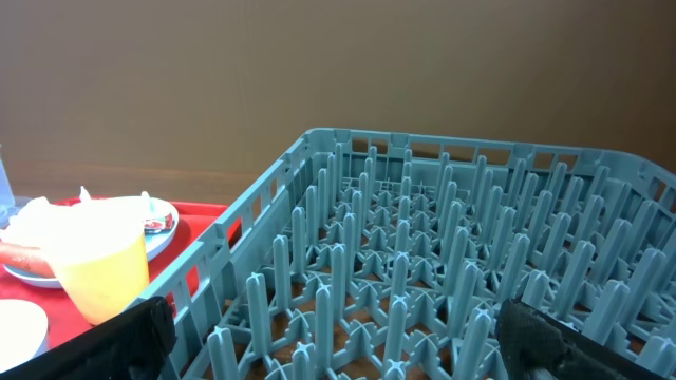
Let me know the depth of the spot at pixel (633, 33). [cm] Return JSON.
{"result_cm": 49.1}
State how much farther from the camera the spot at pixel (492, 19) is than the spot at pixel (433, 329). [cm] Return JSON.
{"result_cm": 18.5}
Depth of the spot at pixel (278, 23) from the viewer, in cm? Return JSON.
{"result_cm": 53.8}
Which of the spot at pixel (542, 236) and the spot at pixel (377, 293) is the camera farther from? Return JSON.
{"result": "spot at pixel (542, 236)"}
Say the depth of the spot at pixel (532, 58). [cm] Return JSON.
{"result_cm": 52.1}
